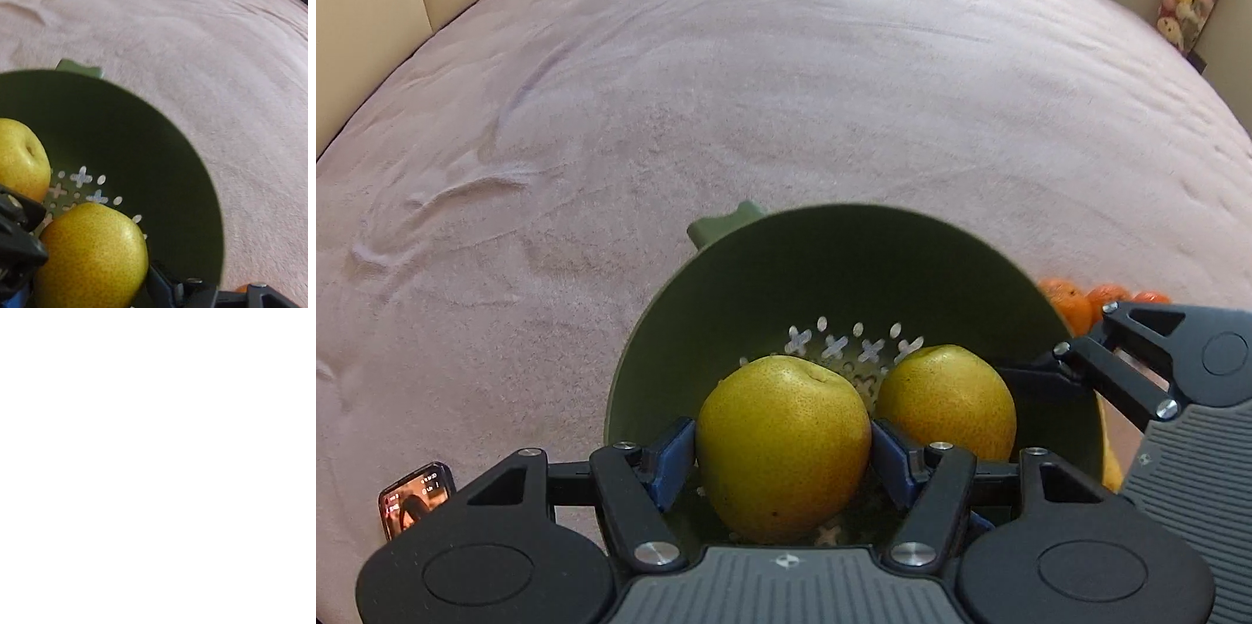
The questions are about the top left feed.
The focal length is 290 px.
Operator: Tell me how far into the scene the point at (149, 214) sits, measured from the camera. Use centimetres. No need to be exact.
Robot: 21 cm
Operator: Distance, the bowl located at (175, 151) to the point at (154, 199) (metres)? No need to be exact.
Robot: 0.04 m
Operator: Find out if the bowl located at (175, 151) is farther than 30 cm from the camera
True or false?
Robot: False
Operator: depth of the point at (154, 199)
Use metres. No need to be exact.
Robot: 0.20 m
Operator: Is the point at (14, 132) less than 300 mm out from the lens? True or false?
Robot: True
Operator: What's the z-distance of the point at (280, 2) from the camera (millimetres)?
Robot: 977 mm
